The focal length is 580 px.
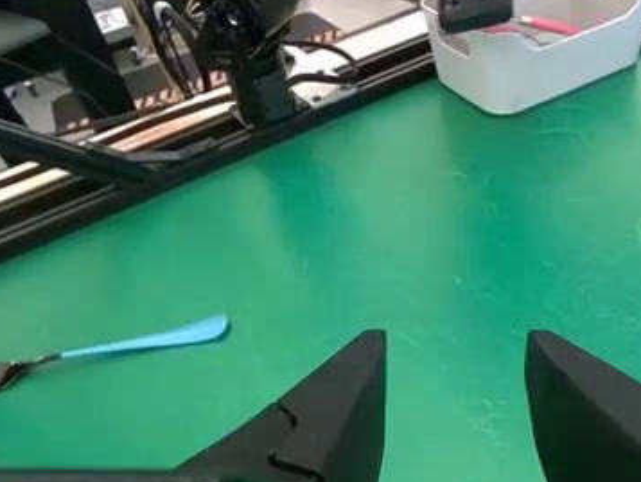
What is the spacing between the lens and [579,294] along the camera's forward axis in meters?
0.345

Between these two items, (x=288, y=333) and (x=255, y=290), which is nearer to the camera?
(x=288, y=333)

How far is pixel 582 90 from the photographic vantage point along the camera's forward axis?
1.757ft

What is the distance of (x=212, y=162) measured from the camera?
1.905ft

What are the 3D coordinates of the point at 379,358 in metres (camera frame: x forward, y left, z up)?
(0.092, -0.010, -0.019)

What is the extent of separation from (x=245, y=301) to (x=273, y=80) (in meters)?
0.244

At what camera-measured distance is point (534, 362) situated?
96mm

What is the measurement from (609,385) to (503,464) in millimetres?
226

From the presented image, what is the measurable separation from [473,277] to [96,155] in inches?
13.94

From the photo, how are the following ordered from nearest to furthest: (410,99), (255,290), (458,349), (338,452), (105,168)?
(338,452) → (458,349) → (255,290) → (105,168) → (410,99)

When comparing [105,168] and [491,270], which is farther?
[105,168]

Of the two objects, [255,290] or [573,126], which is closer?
[255,290]

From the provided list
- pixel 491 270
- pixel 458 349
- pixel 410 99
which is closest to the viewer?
pixel 458 349

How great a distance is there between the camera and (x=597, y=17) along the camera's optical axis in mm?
586

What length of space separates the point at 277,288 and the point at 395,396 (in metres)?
0.133

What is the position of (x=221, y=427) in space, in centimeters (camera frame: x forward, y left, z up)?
(34.1, 5.5, -10.6)

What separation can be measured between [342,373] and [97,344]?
37.9 centimetres

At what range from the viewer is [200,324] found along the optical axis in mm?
410

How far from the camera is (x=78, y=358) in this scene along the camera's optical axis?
0.420 meters

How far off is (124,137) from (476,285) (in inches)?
18.47

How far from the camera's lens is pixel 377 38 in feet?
2.324

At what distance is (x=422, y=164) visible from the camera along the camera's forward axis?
502 millimetres

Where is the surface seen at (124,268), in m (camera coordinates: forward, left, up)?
(0.489, 0.153, -0.023)
